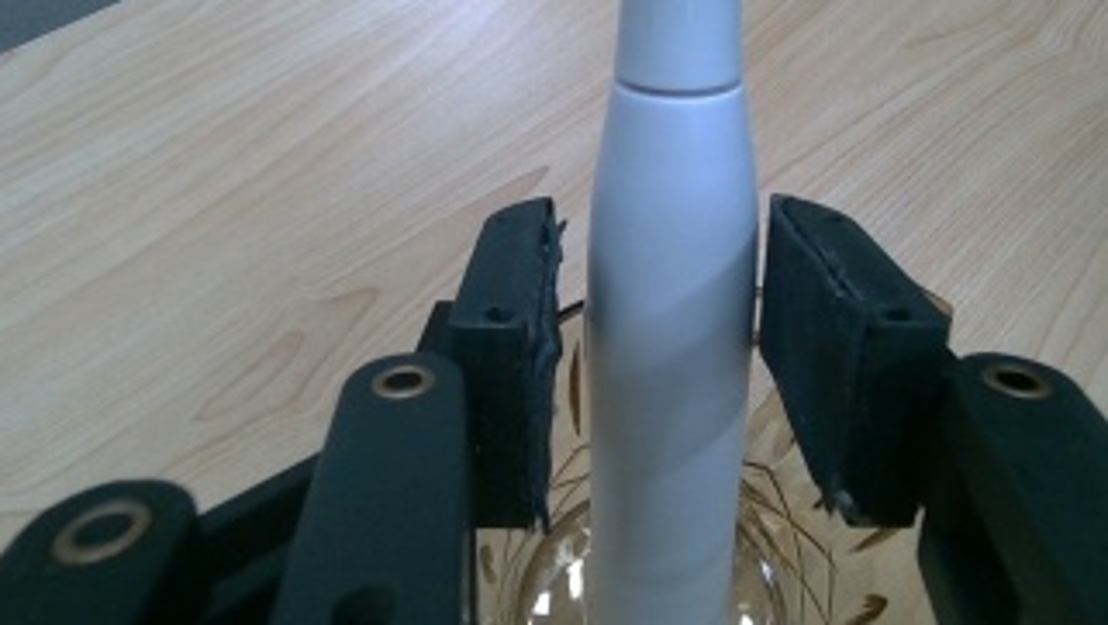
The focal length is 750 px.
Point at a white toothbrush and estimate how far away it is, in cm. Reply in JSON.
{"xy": [678, 233], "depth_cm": 8.3}
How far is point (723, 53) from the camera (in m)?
0.08
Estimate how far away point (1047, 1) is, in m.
0.32
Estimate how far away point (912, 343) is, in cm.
7.1
